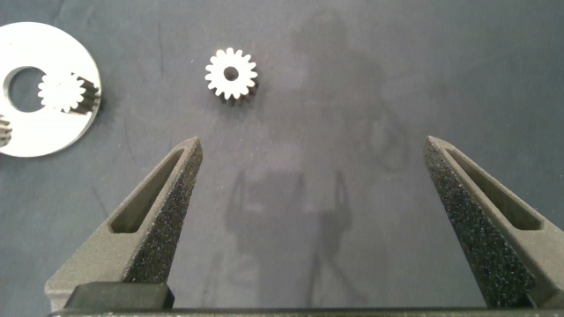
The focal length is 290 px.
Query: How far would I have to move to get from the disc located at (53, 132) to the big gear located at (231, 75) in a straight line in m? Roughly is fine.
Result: 0.19
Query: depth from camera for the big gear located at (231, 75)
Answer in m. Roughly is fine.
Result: 0.29
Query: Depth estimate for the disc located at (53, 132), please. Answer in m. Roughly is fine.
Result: 0.29
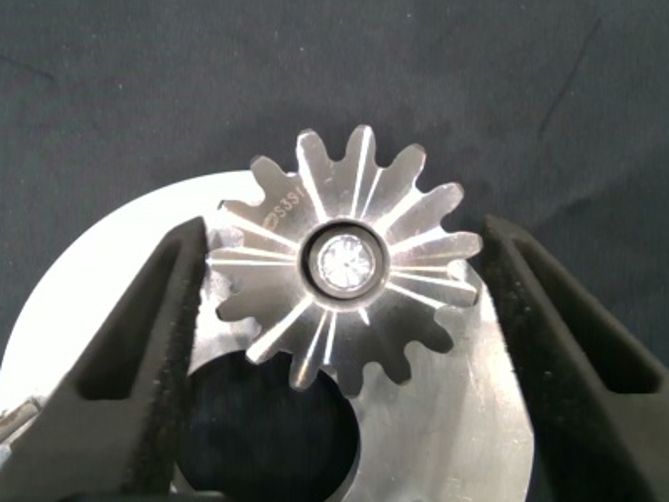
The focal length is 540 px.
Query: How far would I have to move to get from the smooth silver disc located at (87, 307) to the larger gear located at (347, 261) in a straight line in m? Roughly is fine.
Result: 0.06
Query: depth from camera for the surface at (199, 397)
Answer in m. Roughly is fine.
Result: 0.14
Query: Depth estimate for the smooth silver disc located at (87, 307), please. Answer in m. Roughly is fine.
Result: 0.12
